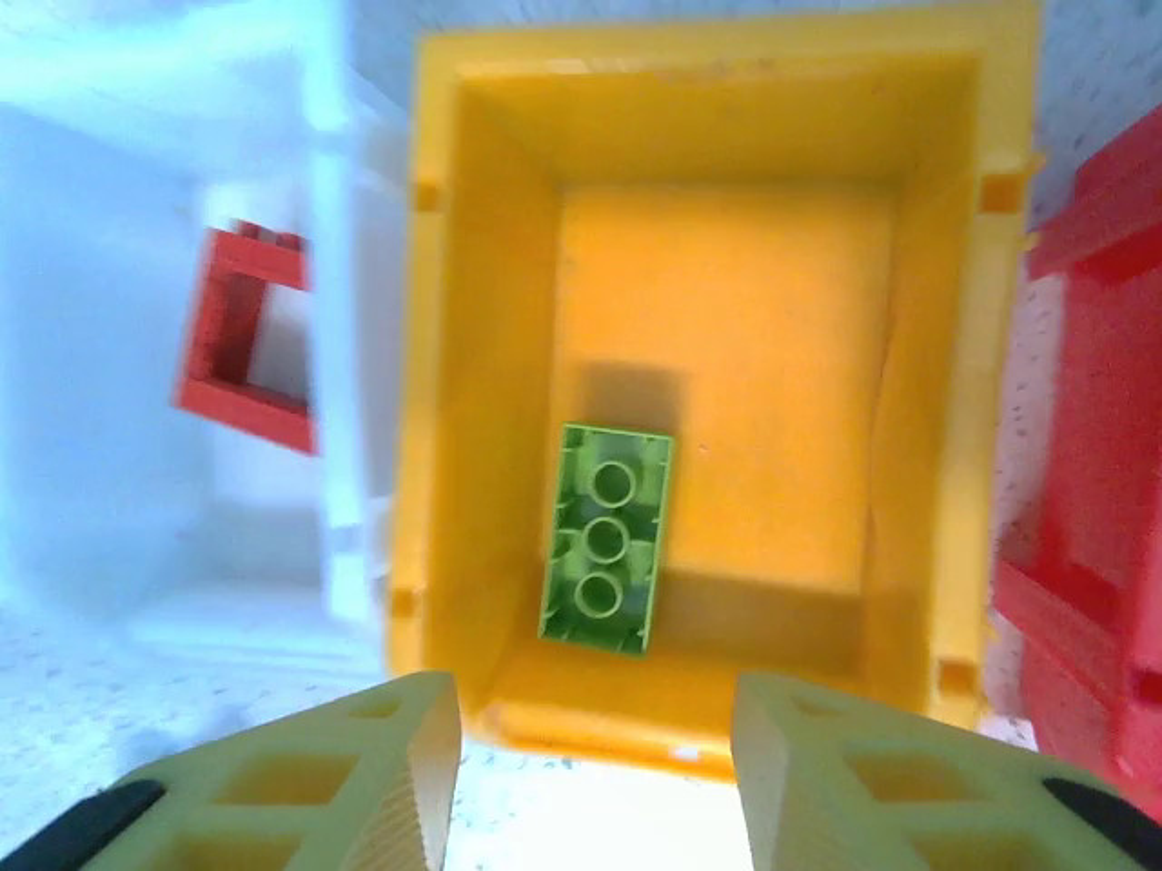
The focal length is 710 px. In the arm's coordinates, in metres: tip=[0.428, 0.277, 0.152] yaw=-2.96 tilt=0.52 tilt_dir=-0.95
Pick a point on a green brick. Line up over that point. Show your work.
Green brick: pixel (609, 536)
Where the gripper would land: (692, 560)
Offset right in the picture: about -0.022 m
Offset up in the picture: about 0.009 m
Picture right, in the arm's axes = (cos(yaw), sin(yaw)) = (cos(-2.96), sin(-2.96)) = (-0.984, -0.181)
Picture up, in the arm's axes = (-sin(yaw), cos(yaw)) = (0.181, -0.984)
Move = offset right * picture right + offset up * picture up = -0.022 * (-0.984, -0.181) + 0.009 * (0.181, -0.984) = (0.023, -0.005) m
New position = tip + move = (0.428, 0.277) + (0.023, -0.005) = (0.451, 0.272) m
Distance to move = sqrt(0.023^2 + (-0.005)^2) = 0.024 m
Already lined up (within 0.02 m)? 0.024 >= 0.02, so no
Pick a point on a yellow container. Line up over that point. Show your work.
Yellow container: pixel (945, 363)
Where the gripper would land: (692, 560)
Offset right in the picture: about 0.056 m
Offset up in the picture: about 0.050 m
Picture right, in the arm's axes = (cos(yaw), sin(yaw)) = (cos(-2.96), sin(-2.96)) = (-0.984, -0.181)
Picture up, in the arm's axes = (-sin(yaw), cos(yaw)) = (0.181, -0.984)
Move = offset right * picture right + offset up * picture up = 0.056 * (-0.984, -0.181) + 0.050 * (0.181, -0.984) = (-0.046, -0.059) m
New position = tip + move = (0.428, 0.277) + (-0.046, -0.059) = (0.382, 0.218) m
Distance to move = sqrt((-0.046)^2 + (-0.059)^2) = 0.075 m
Already lined up (within 0.02 m)? 0.075 >= 0.02, so no
